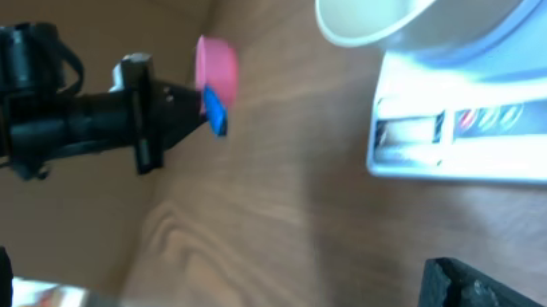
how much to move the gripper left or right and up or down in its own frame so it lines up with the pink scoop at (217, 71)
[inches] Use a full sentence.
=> The gripper should go 0.3 in to the left and 2.1 in down.
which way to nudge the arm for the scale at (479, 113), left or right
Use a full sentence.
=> The lateral correction needed for the scale at (479, 113) is to the right.
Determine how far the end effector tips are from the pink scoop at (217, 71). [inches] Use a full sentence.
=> Measured from the fingertips, the pink scoop at (217, 71) is 12.1 in away.
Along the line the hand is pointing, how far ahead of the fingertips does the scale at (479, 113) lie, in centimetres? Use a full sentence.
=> Counting only the direction the gripper points, the scale at (479, 113) is ahead of the jaw tips by 18.1 cm.
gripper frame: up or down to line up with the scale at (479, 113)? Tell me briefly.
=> It's down.
